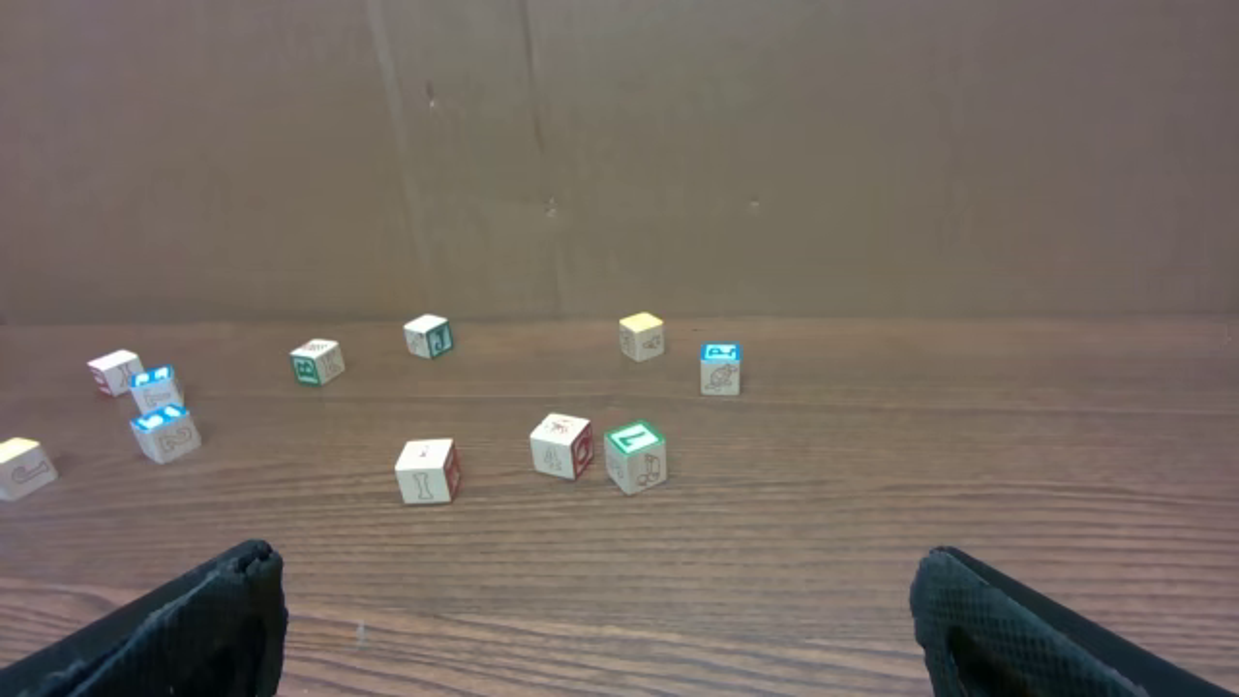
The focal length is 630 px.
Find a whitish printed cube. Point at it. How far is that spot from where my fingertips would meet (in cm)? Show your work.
Where the fingertips would meet: pixel (612, 576), depth: about 9.5 cm
Whitish printed cube: pixel (428, 465), depth: about 38.9 cm
Ahead = object depth - fingertip depth = 38.9 - 9.5 = 29.4 cm
Right of the fingertips: about -11.4 cm
Down from the fingertips: about 3.9 cm
Total distance = sqrt(ahead^2 + right^2 + down^2) = sqrt(29.4^2 + (-11.4)^2 + 3.9^2) = 31.8 cm
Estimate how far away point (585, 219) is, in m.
0.61
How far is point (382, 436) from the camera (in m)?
0.48
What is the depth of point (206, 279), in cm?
73.1
